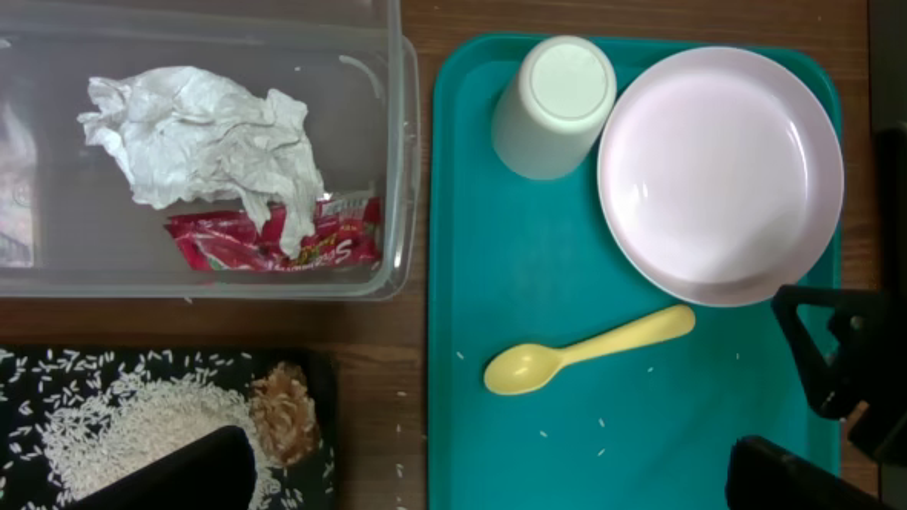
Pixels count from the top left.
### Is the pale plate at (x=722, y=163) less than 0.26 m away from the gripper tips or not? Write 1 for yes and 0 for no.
0

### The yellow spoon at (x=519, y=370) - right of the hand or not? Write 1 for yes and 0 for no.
1

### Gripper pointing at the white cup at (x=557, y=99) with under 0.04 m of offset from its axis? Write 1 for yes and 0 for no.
0

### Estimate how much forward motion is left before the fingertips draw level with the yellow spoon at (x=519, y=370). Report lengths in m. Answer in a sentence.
In the gripper's forward direction, the gap from the tips to the yellow spoon at (x=519, y=370) measures 0.215 m.

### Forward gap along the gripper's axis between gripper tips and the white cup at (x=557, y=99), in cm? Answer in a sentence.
Projected onto the approach axis, the distance from the fingertips to the white cup at (x=557, y=99) comes to 22.4 cm.

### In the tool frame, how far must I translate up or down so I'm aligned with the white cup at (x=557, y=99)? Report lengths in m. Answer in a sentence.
The TCP, moving up or down in the tool frame to center on the white cup at (x=557, y=99), needs to go 0.040 m up.

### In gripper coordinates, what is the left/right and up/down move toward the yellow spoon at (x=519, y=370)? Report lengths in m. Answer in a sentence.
To line the gripper up with the yellow spoon at (x=519, y=370) in its own frame, it should move 0.019 m right and 0.140 m down.

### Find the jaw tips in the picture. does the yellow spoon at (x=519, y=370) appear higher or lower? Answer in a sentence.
In the picture, the yellow spoon at (x=519, y=370) appears higher than the jaw tips.

